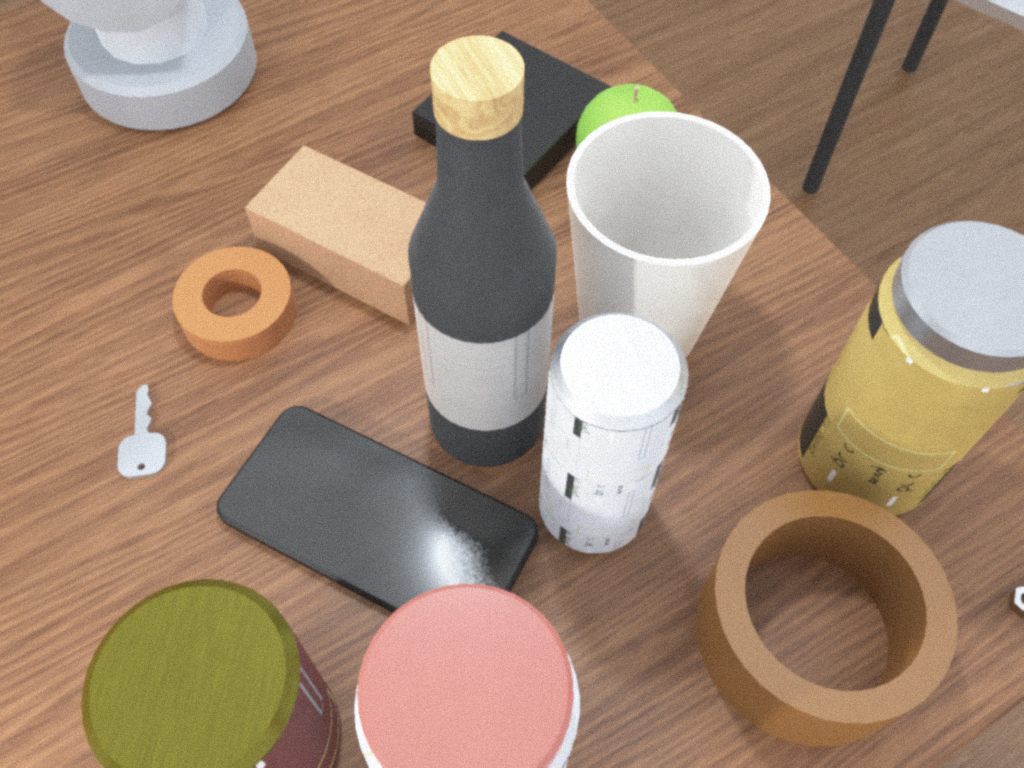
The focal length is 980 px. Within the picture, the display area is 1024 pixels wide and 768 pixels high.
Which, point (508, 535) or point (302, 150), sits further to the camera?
point (302, 150)

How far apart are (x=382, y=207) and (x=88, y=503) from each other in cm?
21.5

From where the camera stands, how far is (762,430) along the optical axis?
0.508 m

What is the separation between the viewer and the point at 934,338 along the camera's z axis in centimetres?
36.5

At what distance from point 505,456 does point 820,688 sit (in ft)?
0.595

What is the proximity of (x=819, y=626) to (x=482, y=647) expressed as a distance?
21.0 centimetres

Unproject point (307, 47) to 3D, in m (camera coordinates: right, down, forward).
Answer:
(-0.137, -0.225, 0.654)

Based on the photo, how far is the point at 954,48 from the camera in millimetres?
1862

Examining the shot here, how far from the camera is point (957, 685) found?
442 millimetres

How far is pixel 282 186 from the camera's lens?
54.1 centimetres

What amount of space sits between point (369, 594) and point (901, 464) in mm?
247

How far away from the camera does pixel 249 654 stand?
337mm

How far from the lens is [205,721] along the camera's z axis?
0.326m

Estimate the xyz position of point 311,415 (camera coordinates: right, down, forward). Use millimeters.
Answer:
(-103, 16, 501)

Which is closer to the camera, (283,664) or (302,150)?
(283,664)

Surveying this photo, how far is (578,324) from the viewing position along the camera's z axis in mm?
382

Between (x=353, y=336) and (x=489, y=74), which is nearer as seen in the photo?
(x=489, y=74)

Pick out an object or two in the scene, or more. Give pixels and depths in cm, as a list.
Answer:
- cup (662, 214): 51.2 cm
- box (340, 229): 52.6 cm
